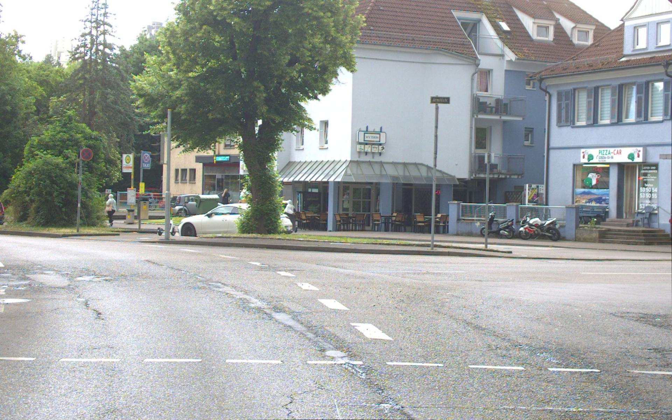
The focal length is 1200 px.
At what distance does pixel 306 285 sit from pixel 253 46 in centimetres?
1966

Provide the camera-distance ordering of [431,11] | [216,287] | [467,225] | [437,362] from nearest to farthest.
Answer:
[437,362]
[216,287]
[467,225]
[431,11]

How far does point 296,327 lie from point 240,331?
0.78 metres

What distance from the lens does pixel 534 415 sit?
8.28m

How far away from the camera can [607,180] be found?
5190 cm

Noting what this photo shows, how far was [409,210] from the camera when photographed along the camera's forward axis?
60.4m

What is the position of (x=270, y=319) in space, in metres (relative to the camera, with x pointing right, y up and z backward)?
(-0.74, -1.32, -14.05)

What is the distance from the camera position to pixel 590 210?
48.6 meters

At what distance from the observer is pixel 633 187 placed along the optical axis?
50.5m

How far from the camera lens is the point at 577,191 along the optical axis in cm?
5355

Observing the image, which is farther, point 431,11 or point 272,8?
point 431,11

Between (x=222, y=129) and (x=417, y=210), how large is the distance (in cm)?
2356

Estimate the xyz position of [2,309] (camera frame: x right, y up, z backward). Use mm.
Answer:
(-4077, -1277, -14778)

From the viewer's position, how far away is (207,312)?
14676 mm

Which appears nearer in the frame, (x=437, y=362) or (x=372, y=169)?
(x=437, y=362)

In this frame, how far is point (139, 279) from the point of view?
20.0 m

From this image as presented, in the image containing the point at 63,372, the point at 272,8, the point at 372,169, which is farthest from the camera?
the point at 372,169

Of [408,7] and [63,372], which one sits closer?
[63,372]

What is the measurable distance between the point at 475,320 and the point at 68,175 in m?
30.9

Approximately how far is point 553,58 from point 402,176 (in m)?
10.1

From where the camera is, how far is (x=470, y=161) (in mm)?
58323

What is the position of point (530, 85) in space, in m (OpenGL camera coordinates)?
(9.99, 6.06, -60.85)

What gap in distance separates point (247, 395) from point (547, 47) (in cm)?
5466
